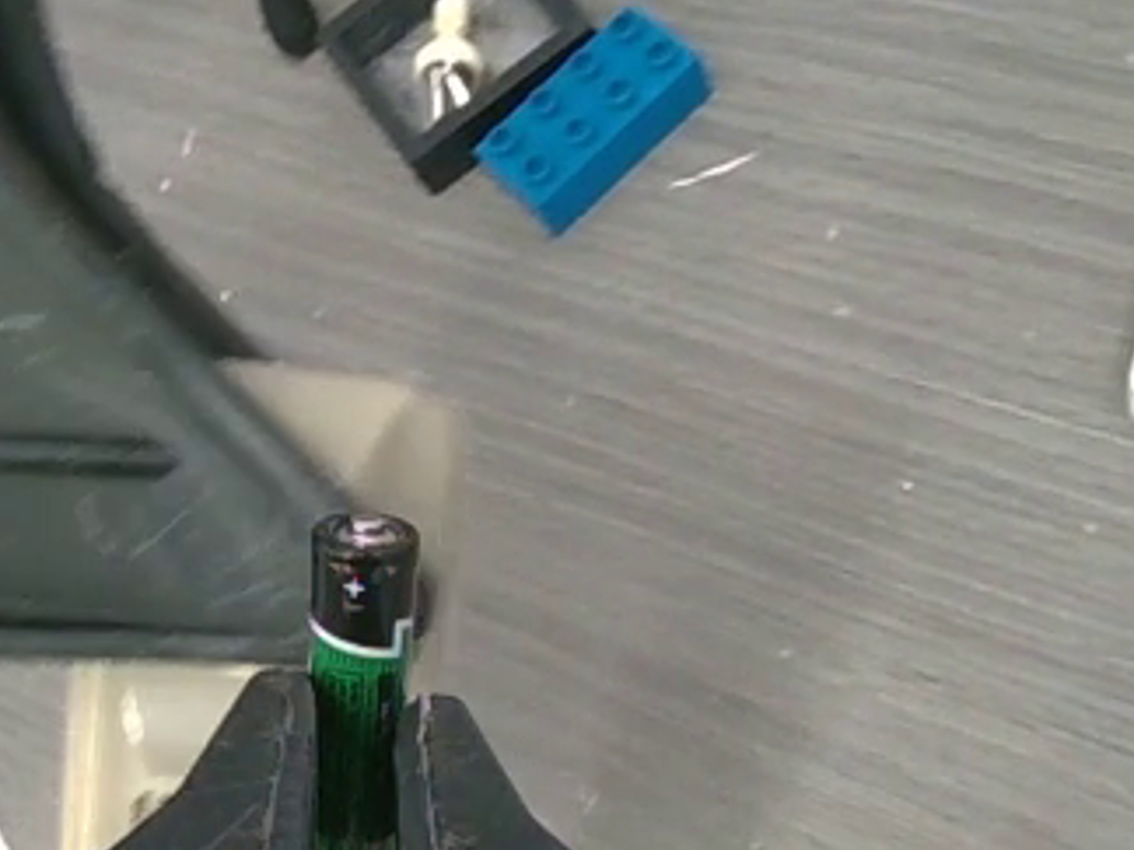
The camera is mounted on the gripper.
Q: How far do you reckon the green-printed battery at pixel (x=365, y=550) is from the blue brick at pixel (x=624, y=89) in cm? Reply in plain English.
A: ~34.0 cm
